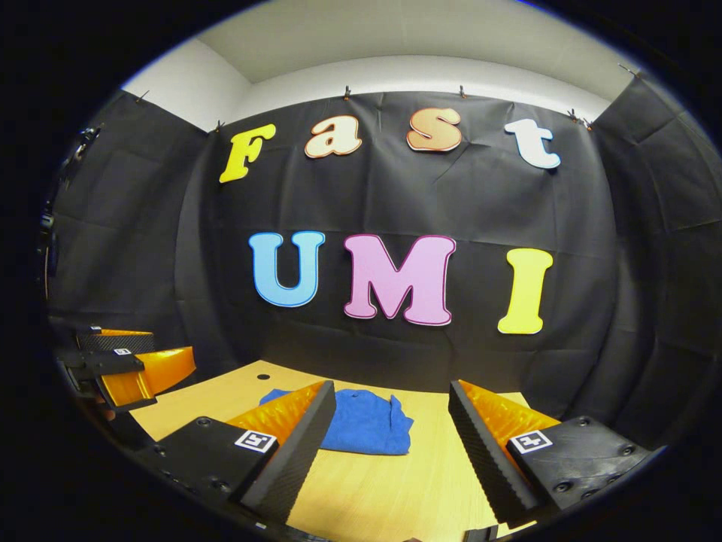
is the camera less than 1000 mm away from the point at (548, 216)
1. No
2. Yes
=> 2. Yes
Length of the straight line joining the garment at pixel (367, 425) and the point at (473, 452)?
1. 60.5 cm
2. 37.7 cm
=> 1. 60.5 cm
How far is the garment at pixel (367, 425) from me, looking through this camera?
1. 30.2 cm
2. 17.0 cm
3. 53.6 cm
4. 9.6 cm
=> 3. 53.6 cm
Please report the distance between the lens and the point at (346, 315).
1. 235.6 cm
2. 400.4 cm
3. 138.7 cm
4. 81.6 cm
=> 4. 81.6 cm
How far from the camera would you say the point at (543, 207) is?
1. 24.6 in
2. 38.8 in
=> 1. 24.6 in
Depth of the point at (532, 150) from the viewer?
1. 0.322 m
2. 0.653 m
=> 2. 0.653 m
